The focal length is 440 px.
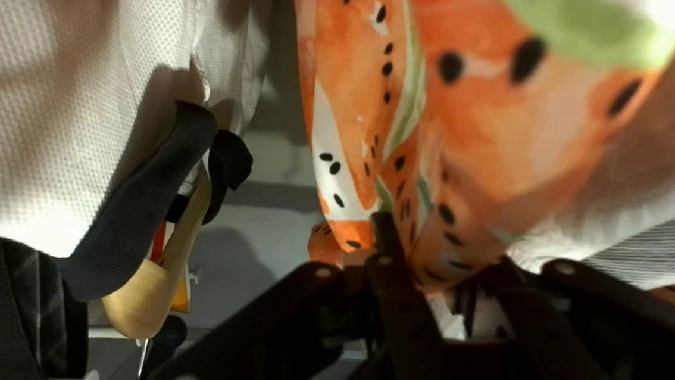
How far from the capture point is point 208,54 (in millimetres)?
296

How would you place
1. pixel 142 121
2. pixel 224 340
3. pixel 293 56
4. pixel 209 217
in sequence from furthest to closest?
pixel 293 56, pixel 209 217, pixel 142 121, pixel 224 340

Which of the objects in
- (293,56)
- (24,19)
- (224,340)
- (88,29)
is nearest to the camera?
(224,340)

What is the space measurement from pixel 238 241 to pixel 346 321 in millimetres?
423

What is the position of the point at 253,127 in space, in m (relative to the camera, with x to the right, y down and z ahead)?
(-0.093, -0.069, 0.485)

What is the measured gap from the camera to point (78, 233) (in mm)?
185

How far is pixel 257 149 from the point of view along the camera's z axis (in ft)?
1.618

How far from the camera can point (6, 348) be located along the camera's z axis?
19.9 cm

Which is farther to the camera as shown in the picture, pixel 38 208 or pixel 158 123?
pixel 158 123

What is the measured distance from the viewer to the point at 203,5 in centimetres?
26.4

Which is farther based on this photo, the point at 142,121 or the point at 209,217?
the point at 209,217

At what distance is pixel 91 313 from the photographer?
257 mm

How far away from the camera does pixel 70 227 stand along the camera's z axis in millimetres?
180

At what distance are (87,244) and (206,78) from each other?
0.152 metres

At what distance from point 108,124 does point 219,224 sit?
0.337m

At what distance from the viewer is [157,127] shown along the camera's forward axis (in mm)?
230

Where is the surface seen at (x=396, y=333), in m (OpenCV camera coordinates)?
(0.012, 0.029, 0.089)

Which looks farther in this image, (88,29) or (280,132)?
(280,132)

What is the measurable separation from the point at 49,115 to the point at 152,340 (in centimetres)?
21.1

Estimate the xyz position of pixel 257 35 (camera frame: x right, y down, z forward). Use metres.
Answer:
(-0.077, -0.148, 0.417)

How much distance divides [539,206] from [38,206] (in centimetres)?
17.0

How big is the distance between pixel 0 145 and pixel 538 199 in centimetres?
16.0

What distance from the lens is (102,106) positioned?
18.5 centimetres
